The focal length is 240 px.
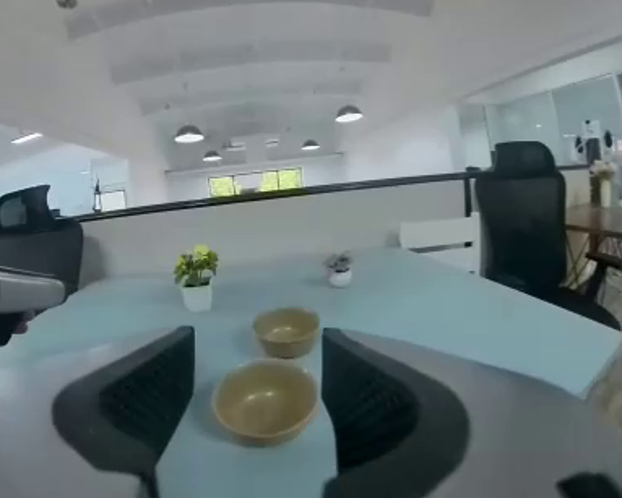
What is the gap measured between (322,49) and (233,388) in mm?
4966

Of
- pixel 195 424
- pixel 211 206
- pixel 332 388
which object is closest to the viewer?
pixel 332 388

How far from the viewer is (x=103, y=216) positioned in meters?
0.714

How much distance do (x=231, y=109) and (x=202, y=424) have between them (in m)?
5.725

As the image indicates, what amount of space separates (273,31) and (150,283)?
420.9 centimetres

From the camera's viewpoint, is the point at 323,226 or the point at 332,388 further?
the point at 323,226

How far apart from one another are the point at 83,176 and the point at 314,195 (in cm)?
530.4

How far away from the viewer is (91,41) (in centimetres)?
187.7

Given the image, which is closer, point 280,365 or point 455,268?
point 280,365

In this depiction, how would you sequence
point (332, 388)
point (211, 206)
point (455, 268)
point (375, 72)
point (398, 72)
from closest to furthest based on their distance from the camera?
point (332, 388), point (455, 268), point (211, 206), point (398, 72), point (375, 72)

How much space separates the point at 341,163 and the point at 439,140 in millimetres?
2449

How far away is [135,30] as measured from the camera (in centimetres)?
204.7

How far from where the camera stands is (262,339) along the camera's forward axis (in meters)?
0.368

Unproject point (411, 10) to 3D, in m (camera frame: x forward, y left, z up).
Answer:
(2.707, -1.799, 3.537)

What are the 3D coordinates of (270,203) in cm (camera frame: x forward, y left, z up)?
(87.8, 14.6, 16.6)

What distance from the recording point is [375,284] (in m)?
0.661

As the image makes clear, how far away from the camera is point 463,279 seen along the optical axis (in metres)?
0.625

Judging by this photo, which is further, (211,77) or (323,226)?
(211,77)

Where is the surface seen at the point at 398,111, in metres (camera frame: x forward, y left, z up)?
(4.332, -1.823, 2.610)

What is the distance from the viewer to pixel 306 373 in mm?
294

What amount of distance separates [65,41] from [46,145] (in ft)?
8.248

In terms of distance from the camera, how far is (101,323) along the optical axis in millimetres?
440

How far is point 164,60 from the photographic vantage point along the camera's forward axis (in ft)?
9.449
